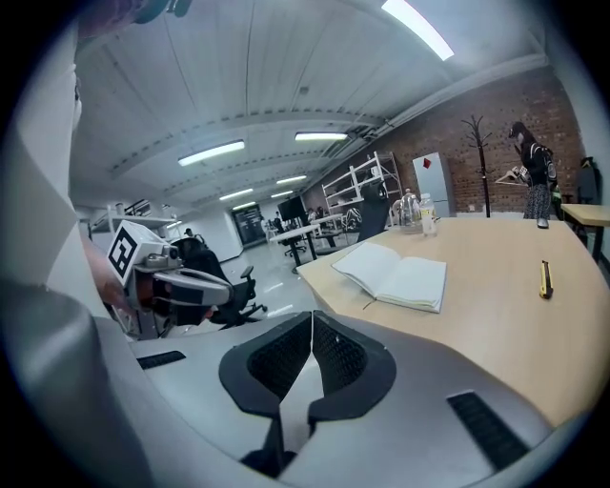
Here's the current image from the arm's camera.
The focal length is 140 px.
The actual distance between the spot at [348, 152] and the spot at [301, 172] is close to 1.96 metres.
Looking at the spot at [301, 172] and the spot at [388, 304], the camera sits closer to the spot at [388, 304].
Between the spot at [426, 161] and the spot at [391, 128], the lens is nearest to the spot at [426, 161].
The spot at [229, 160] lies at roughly 2.98 metres from the camera.
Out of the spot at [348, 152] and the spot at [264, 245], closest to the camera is the spot at [348, 152].
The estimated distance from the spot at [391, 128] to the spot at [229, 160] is 3.99 metres.
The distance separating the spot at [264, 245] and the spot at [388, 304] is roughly 5.47 metres.
